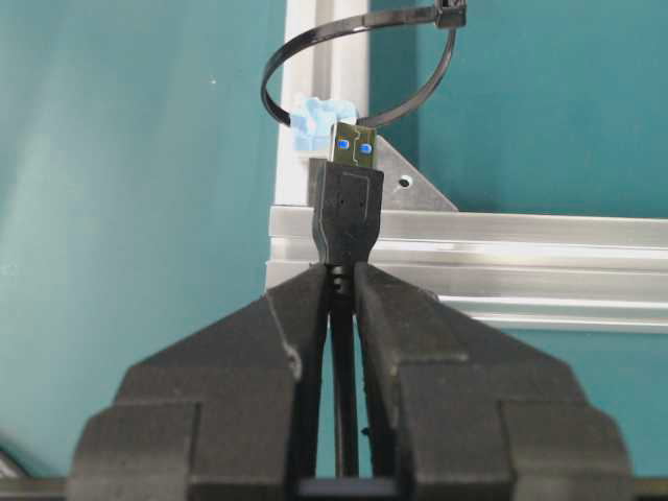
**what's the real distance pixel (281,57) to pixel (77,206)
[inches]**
About 4.1 in apart.

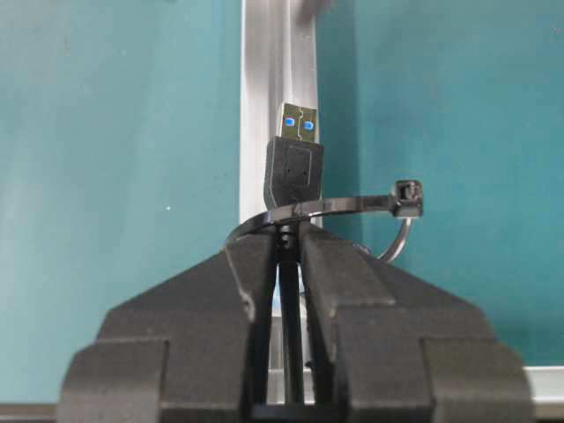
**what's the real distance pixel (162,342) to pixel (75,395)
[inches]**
About 0.5 in apart.

